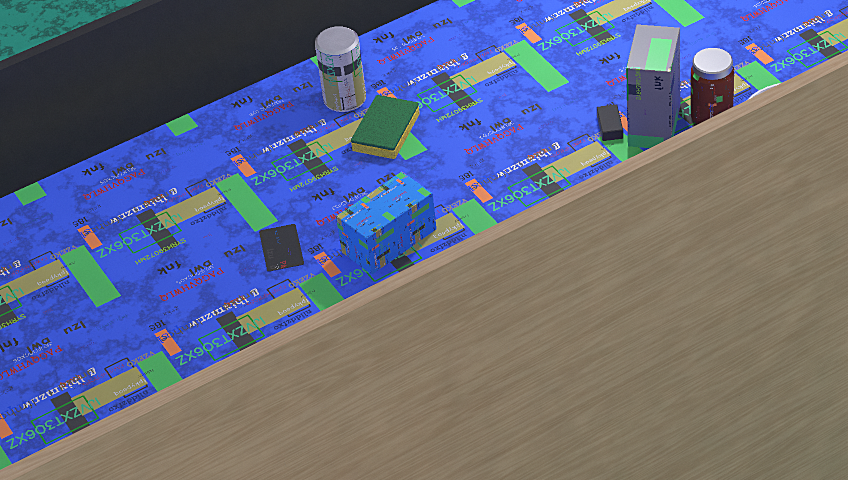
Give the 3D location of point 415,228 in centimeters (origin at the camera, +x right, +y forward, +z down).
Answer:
(-1.2, 313.3, -1.6)

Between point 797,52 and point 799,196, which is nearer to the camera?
point 799,196

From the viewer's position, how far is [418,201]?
3108mm

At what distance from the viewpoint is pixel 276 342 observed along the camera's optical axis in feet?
8.009

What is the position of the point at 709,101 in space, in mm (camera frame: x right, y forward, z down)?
(418, 3229, -203)

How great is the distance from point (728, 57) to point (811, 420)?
0.539m

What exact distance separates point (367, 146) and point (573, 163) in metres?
0.308

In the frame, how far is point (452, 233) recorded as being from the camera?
3162 millimetres

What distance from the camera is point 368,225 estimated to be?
3082 mm

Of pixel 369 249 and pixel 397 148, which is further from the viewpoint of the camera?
pixel 397 148

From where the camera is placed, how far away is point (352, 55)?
3294 mm

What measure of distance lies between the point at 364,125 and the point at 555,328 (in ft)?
2.367

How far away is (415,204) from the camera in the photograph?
310.5 cm

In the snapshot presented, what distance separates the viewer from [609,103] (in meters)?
3.332

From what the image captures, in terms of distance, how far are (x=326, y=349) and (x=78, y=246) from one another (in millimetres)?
832

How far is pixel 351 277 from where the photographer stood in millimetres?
3116

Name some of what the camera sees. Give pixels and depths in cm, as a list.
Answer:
- can [340, 69]: 330.1 cm
- card [281, 247]: 316.9 cm

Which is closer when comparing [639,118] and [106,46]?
[639,118]
